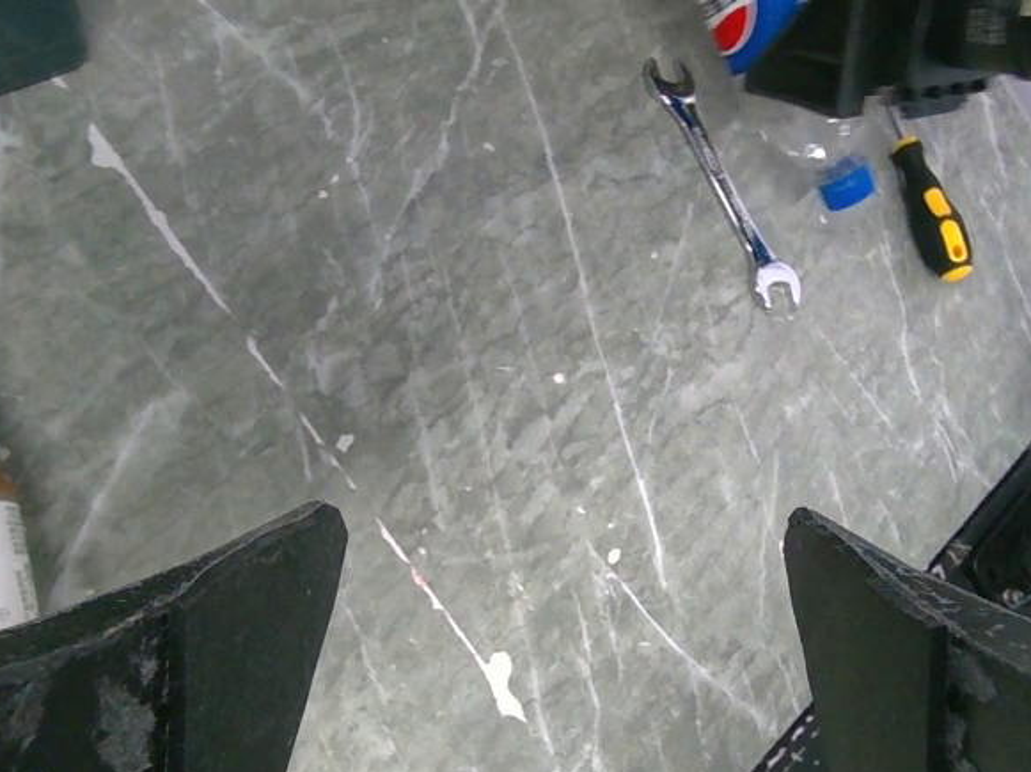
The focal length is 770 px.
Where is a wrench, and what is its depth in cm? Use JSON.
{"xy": [669, 93], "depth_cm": 46.5}
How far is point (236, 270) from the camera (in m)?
0.344
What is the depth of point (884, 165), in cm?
53.2
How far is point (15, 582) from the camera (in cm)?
25.8
